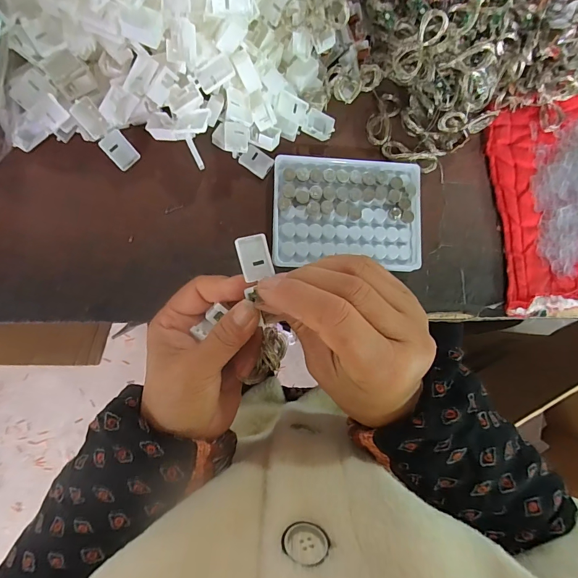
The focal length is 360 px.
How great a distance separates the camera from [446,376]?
0.766 feet

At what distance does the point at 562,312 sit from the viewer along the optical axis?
14.14 inches

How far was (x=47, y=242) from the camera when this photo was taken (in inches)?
11.67

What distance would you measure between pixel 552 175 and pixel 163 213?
14.59 inches

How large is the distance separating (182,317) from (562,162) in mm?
387

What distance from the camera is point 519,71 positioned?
328mm

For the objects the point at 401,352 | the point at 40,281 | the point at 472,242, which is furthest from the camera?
the point at 472,242

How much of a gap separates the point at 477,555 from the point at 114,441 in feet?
0.710

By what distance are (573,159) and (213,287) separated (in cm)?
37.5

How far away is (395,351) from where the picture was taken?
0.175 m

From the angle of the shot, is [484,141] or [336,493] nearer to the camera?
[336,493]

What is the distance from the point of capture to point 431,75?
30.1 cm

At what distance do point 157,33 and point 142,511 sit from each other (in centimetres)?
31.0

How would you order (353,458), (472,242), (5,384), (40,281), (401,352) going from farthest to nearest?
(5,384)
(472,242)
(40,281)
(353,458)
(401,352)

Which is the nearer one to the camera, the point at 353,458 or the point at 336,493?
the point at 336,493

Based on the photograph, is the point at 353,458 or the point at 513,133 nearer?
the point at 353,458

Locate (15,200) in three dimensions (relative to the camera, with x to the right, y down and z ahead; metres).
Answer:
(-0.222, -0.072, 0.293)

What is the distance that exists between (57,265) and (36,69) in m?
0.143

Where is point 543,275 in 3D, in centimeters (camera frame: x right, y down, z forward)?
(24.6, -1.3, 35.0)

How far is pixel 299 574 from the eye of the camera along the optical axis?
0.564 ft

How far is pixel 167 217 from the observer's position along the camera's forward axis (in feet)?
1.004

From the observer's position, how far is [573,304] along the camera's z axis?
0.357m

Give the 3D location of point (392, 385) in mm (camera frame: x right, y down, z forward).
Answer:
(51, 47, 178)
